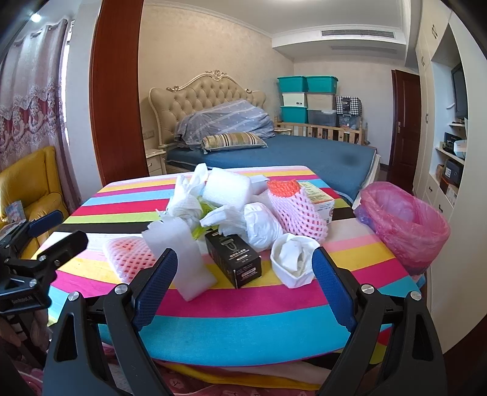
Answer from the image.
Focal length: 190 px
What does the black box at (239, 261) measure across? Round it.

~5 cm

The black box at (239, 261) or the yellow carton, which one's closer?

the black box

